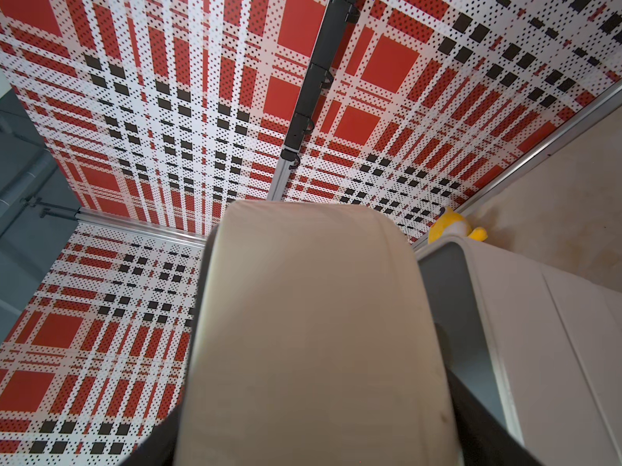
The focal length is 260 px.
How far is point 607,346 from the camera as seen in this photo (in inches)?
5.87

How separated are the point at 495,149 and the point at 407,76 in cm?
27.5

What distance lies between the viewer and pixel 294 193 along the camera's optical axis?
66.4 centimetres

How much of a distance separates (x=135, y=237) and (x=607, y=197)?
105.6 centimetres

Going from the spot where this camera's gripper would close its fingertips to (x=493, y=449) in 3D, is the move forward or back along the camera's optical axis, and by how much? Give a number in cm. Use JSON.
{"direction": "back", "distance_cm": 3.6}

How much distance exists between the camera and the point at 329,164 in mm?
586

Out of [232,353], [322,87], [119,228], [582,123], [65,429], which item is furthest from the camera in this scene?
[119,228]

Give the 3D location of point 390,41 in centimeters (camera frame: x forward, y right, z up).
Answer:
(39.1, 12.2, 27.4)

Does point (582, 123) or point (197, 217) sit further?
point (197, 217)

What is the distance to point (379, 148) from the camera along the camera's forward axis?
1.810 feet

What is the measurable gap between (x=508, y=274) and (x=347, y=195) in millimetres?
533

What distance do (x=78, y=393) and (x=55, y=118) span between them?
0.543m

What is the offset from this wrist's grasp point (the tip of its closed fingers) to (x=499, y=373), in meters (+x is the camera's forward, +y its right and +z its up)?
(0.019, 0.080, -0.010)

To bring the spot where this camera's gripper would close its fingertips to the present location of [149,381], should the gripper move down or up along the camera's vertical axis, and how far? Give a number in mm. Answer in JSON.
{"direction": "down", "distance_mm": 289}

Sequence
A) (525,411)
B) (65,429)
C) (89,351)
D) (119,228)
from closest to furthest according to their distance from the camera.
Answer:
(525,411)
(65,429)
(89,351)
(119,228)

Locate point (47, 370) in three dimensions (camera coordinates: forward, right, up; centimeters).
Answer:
(59.9, -57.8, -28.2)

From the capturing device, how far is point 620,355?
149mm

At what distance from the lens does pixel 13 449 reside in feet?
1.749

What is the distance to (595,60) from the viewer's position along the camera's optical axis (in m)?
0.401

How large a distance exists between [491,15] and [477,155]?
0.864 ft

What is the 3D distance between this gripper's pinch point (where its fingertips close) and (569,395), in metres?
0.126

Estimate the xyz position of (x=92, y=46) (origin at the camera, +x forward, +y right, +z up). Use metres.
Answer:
(0.409, -0.335, 0.268)

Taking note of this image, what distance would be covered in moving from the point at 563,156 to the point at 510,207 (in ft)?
0.379

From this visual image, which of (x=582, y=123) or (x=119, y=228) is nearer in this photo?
(x=582, y=123)

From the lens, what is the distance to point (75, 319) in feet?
2.157

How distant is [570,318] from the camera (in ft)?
0.490

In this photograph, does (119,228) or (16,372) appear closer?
(16,372)
